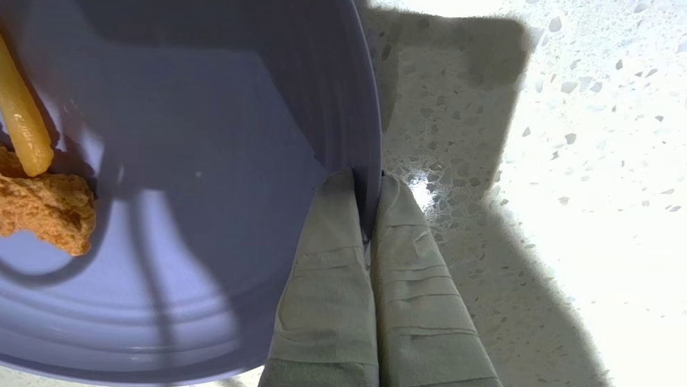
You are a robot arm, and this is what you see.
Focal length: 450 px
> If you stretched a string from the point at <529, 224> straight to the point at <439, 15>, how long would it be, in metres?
0.076 metres
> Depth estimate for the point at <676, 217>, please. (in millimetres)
150 millimetres
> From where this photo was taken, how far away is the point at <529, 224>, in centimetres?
15.4 centimetres
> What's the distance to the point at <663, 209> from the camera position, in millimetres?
149 millimetres
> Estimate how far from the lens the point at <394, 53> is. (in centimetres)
12.4 centimetres
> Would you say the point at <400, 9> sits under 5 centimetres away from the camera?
No
